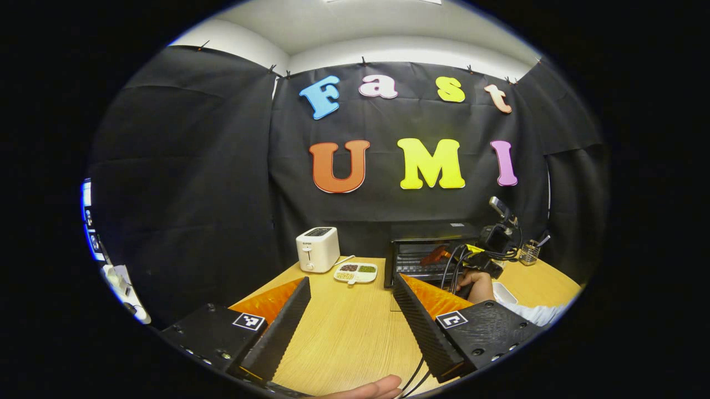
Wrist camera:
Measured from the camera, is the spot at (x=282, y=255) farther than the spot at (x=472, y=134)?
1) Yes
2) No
1)

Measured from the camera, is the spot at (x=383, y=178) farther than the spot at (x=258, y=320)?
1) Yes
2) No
1)

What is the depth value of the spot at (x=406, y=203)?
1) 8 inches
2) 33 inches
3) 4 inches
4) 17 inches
2)

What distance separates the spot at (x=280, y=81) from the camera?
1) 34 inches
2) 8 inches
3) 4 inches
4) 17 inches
1)

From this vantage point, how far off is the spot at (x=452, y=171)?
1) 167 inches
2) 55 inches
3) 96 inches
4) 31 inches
4)

